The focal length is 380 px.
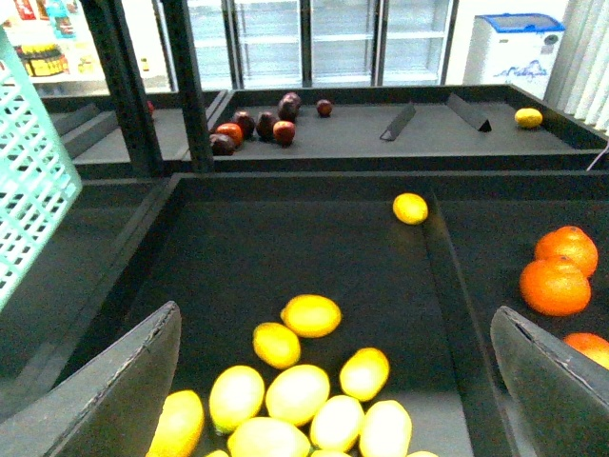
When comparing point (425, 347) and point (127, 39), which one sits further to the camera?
point (127, 39)

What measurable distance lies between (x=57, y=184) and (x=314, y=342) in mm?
413

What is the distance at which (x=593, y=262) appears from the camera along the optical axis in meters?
0.65

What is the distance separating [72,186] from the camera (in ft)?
1.51

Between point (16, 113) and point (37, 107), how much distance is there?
0.03 m

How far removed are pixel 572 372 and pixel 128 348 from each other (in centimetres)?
9.0

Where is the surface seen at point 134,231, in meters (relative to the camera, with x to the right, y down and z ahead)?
(-0.346, -0.003, 0.768)

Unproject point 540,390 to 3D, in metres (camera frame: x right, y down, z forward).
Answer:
(0.052, 0.035, 0.083)

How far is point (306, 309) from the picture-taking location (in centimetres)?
60.4

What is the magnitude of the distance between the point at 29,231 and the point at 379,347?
1.588ft

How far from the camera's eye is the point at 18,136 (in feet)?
1.18

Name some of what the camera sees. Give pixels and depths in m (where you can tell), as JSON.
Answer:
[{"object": "basket wall", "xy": [29, 190], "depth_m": 0.372}, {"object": "divider", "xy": [452, 305]}]

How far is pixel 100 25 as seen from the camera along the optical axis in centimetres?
76.9

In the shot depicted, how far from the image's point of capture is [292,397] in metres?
0.47

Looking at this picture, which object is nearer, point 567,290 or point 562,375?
point 562,375

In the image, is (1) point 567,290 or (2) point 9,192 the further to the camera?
(1) point 567,290

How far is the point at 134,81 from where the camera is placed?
0.86 metres

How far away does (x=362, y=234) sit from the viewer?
0.84 m
